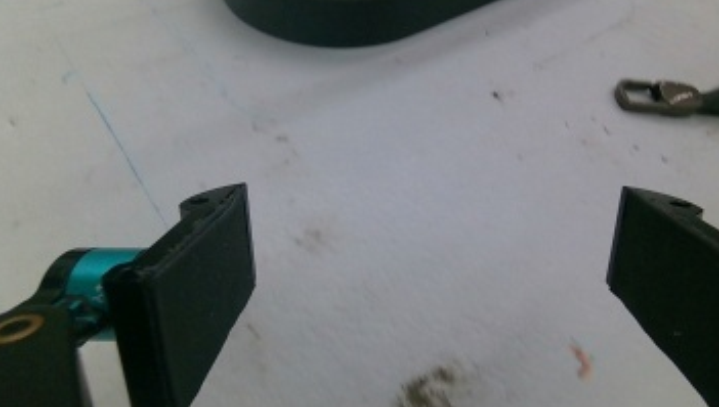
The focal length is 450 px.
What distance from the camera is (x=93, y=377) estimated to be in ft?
0.450

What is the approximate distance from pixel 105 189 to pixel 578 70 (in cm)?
25.0

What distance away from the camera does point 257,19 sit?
25.2cm

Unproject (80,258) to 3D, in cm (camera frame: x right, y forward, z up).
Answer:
(-4.7, 7.9, -0.9)

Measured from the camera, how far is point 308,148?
207mm

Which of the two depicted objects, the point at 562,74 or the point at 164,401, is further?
the point at 562,74

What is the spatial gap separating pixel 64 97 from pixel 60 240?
0.084m

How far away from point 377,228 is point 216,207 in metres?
0.101

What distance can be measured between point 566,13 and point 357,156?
0.192 metres

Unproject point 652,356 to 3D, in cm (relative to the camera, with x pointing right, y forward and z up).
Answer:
(10.6, 15.5, -5.5)

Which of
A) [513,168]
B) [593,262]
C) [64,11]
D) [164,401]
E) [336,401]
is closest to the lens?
[164,401]

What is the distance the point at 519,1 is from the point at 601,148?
13.5 centimetres

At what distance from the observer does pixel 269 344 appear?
0.155m

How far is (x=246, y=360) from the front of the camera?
0.152m

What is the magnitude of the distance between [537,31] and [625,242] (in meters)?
0.220

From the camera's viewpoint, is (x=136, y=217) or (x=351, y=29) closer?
(x=136, y=217)

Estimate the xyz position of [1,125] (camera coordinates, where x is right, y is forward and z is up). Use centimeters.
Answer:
(-16.1, 20.9, 3.5)

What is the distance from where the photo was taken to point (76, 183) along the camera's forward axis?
0.192m

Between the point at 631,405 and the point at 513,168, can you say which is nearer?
the point at 631,405

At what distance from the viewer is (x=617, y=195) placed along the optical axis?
19.6 centimetres

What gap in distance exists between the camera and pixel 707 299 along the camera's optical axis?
0.069 metres

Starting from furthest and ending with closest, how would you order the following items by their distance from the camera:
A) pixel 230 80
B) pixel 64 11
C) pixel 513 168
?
1. pixel 64 11
2. pixel 230 80
3. pixel 513 168

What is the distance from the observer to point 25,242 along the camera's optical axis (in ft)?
0.574
